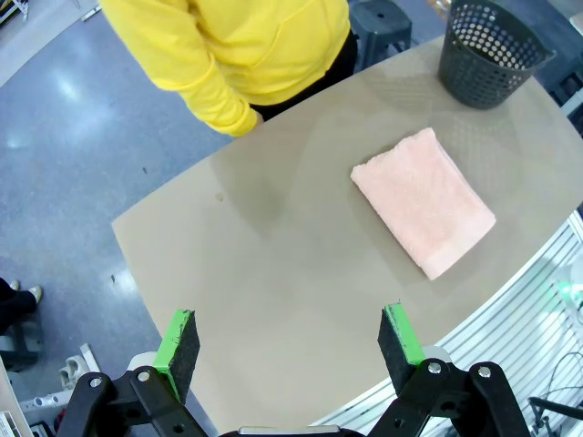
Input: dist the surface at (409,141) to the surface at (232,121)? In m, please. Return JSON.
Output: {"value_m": 0.367}
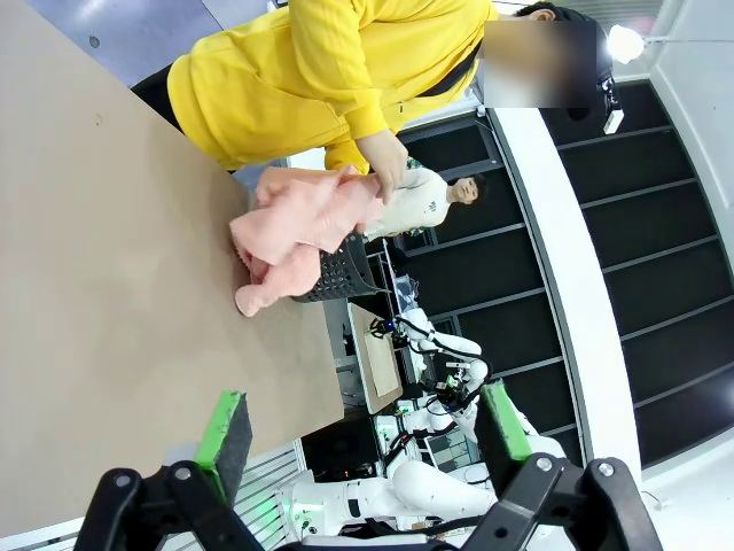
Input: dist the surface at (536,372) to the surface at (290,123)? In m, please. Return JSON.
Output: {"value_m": 4.043}
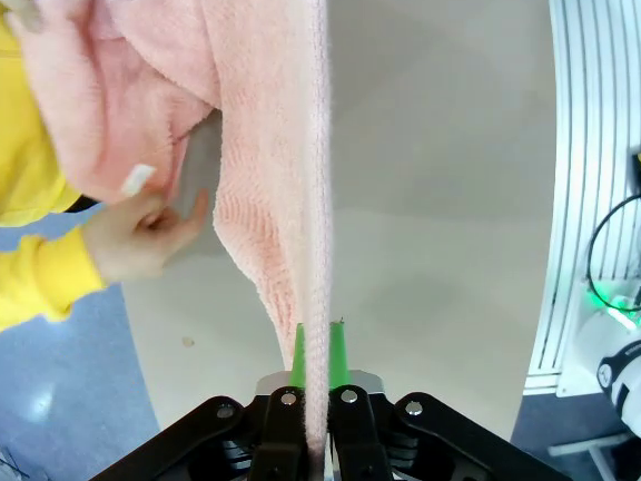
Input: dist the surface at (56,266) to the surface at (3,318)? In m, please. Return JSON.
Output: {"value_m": 0.101}
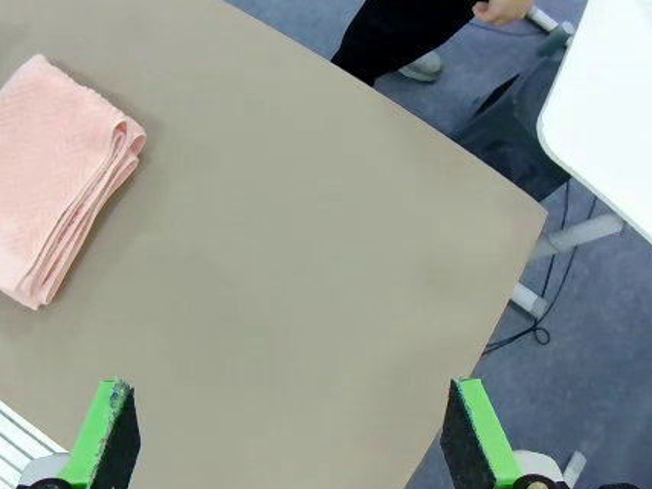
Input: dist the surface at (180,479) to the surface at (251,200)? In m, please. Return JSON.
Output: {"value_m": 0.347}
